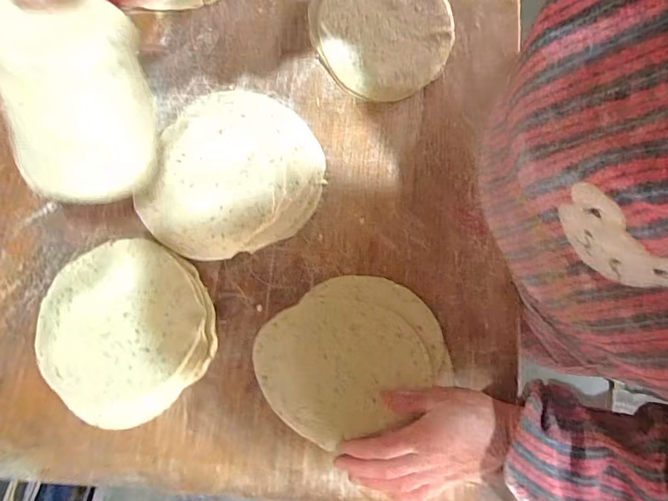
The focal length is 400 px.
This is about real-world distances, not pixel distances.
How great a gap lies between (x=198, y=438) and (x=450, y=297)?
284 mm

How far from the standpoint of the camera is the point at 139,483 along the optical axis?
373mm

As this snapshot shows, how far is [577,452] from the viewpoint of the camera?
0.304 metres

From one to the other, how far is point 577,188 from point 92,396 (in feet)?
1.435

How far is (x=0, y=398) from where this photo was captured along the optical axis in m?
0.391

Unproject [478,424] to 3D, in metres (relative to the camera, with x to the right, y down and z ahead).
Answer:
(0.126, 0.151, 0.346)

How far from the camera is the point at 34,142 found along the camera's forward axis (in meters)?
0.283

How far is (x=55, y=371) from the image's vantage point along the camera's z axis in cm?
38.9

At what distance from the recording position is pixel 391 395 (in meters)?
0.374

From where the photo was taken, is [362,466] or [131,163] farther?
[362,466]

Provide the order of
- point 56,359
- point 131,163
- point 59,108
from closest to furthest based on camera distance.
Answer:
point 59,108 → point 131,163 → point 56,359

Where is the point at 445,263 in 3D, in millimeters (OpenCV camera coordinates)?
(116, 13, 414)

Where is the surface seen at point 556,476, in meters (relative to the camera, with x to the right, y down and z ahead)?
(0.167, 0.169, 0.299)

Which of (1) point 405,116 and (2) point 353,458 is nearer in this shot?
(2) point 353,458

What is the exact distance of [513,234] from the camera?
290mm

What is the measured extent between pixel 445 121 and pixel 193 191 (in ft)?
0.928

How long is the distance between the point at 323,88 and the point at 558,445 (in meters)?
0.405

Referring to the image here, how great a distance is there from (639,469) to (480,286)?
0.611 feet

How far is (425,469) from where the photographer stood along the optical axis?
1.137 ft

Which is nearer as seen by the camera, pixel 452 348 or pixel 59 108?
pixel 59 108

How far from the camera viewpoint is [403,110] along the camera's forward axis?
0.444m

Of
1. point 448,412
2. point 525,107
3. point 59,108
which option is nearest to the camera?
point 525,107

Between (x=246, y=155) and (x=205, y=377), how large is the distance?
228 mm
